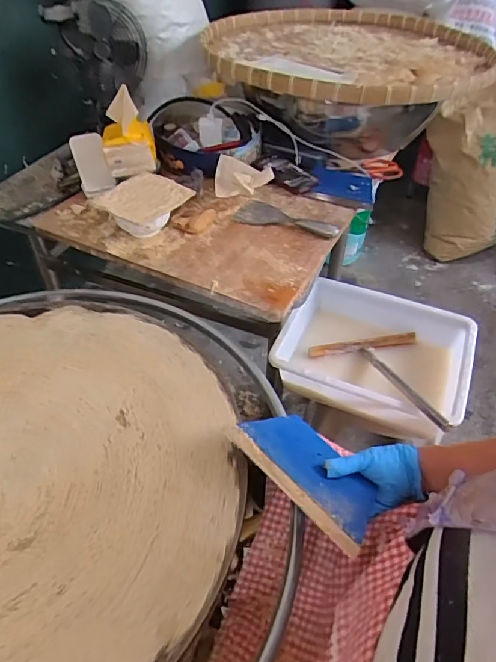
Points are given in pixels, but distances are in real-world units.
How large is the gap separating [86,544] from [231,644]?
0.22 meters

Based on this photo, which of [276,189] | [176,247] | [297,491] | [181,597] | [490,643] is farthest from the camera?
[276,189]

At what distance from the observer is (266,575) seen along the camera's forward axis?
24.34 inches

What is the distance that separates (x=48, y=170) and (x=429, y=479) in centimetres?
111.0

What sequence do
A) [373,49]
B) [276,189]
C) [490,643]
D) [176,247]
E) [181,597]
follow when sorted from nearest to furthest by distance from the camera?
[490,643]
[181,597]
[176,247]
[276,189]
[373,49]

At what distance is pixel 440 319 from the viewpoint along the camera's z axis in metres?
0.96

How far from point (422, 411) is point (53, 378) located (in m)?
0.59

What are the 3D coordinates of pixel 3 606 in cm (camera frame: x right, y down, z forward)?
(-23.5, 26.5, 45.0)

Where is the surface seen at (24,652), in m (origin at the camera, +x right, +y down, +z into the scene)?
(-0.203, 0.291, 0.425)

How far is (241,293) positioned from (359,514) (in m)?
0.42

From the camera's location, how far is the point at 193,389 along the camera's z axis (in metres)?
0.63

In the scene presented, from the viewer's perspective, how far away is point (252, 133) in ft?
3.74

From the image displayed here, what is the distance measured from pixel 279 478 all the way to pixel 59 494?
0.823 ft

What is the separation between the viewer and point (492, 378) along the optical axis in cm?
136.8

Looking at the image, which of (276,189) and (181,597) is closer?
(181,597)

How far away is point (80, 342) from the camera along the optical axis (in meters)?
0.69

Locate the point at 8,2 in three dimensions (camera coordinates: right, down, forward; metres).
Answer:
(-0.507, -0.694, 0.972)

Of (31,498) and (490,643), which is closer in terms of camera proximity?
(490,643)

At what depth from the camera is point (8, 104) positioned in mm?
1171

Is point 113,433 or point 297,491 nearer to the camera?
point 297,491

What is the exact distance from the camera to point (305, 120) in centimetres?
111.9

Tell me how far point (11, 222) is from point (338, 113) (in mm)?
785

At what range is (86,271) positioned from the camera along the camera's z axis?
1167mm
